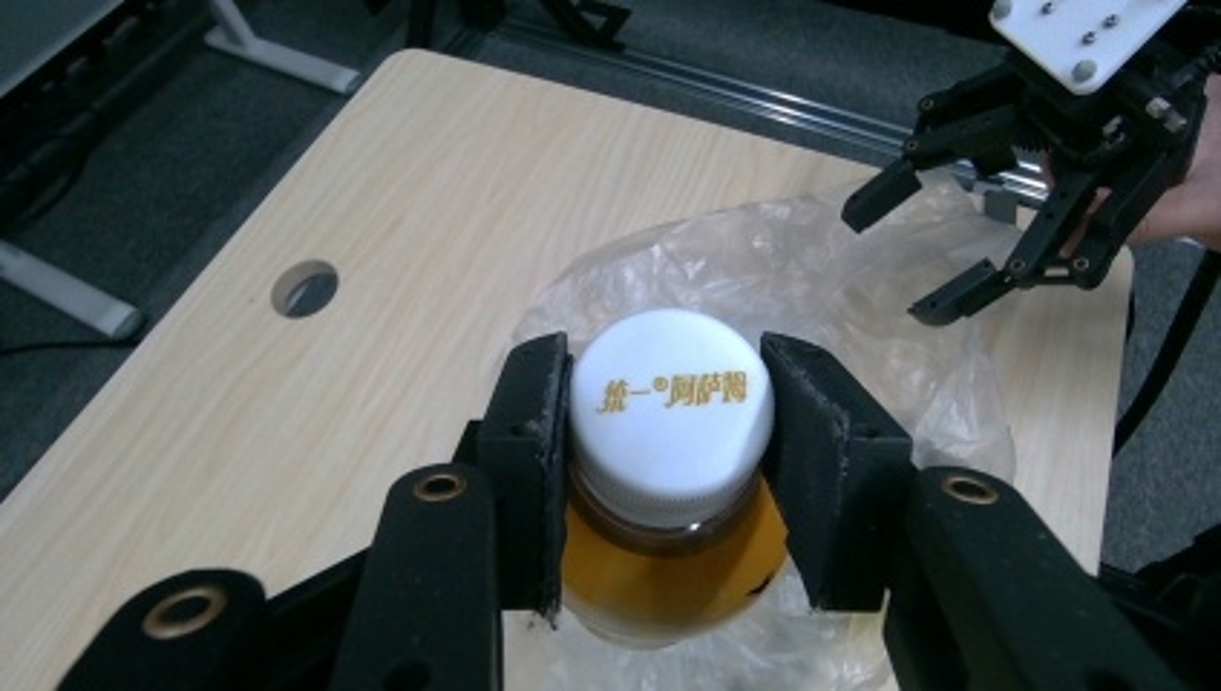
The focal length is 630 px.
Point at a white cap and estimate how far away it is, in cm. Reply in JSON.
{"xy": [672, 384], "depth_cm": 8.8}
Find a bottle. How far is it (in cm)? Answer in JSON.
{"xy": [675, 554], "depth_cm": 9.1}
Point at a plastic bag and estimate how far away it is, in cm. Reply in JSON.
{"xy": [761, 266], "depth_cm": 39.2}
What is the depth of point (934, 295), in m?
0.280
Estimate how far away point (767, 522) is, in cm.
9.4
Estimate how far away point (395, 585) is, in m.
0.055
